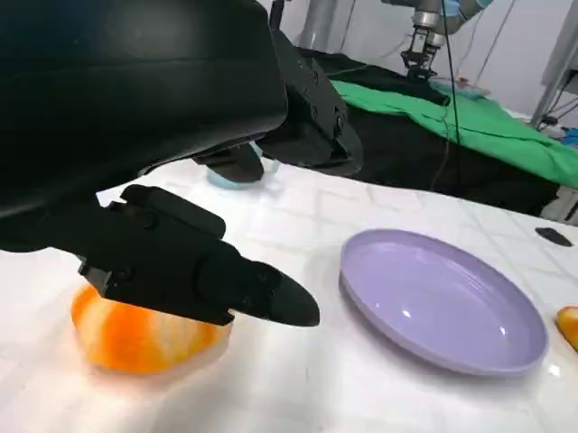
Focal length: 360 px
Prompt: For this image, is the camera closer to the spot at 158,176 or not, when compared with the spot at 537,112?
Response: yes

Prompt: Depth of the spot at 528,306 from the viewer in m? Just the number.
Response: 0.35

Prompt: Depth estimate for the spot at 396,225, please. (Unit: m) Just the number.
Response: 0.51

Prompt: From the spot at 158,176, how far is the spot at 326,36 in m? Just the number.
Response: 1.67

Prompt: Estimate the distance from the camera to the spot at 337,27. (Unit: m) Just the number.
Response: 1.88

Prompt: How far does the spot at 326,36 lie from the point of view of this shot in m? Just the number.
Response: 1.85

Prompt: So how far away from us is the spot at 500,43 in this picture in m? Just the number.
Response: 1.86

